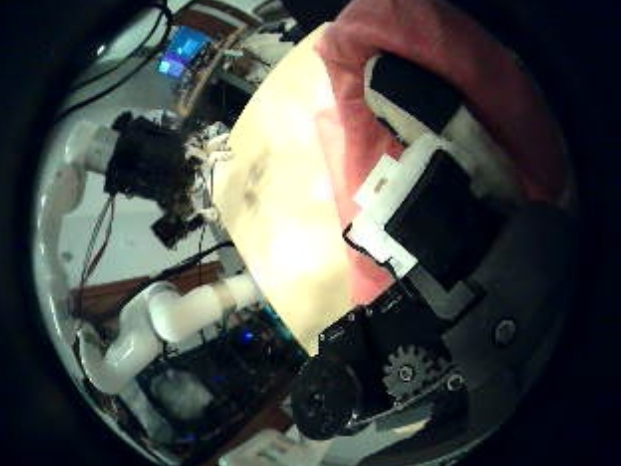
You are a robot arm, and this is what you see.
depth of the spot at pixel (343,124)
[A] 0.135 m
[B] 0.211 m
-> [B]
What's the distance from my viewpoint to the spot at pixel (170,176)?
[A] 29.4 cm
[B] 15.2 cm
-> [B]
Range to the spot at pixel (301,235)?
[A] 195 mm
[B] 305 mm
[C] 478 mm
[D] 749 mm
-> [B]
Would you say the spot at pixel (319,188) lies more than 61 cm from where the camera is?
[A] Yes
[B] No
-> [B]
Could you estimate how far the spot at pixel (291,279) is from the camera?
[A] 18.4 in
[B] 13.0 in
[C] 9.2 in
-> [B]
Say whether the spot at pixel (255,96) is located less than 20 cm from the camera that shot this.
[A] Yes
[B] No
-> [B]
